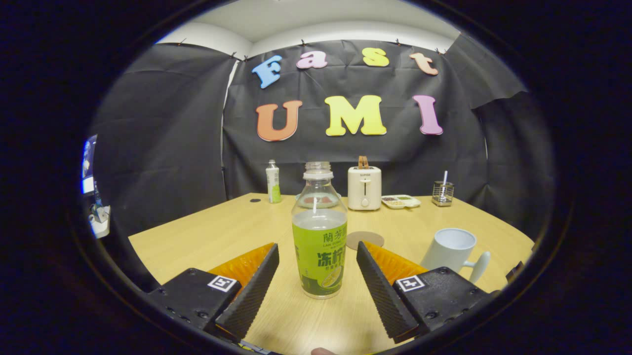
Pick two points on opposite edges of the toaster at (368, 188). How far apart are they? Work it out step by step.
Actual span ≈ 12.5 cm
Edge pixels: (347, 188), (381, 188)
Span in pixels = 381 - 347 = 34 px
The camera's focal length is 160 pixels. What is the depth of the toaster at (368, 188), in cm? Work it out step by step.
Depth = focal length × actual span / span in pixels = 160 × 12.5 / 34 = 58.8 cm
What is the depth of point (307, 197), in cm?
16.4
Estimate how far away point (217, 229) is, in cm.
38.6
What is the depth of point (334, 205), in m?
0.163
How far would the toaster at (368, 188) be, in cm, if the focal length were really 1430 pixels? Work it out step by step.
Depth = focal length × actual span / span in pixels = 1430 × 12.5 / 34 = 525.7 cm
